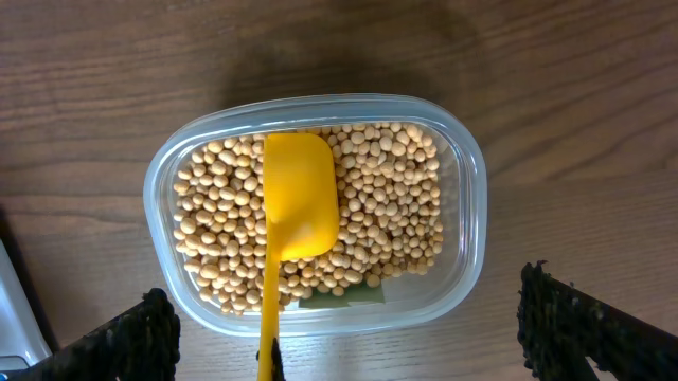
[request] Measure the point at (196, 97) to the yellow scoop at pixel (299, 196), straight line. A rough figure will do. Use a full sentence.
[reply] The distance from the point at (196, 97) to the yellow scoop at pixel (299, 196) is 4 inches.
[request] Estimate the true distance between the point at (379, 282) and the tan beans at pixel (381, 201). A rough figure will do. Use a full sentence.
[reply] Measured point to point, the point at (379, 282) and the tan beans at pixel (381, 201) are 2 inches apart.
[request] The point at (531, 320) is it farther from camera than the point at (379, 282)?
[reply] No
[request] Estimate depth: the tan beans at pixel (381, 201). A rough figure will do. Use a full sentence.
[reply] In this image, the depth of the tan beans at pixel (381, 201) is roughly 7 inches.
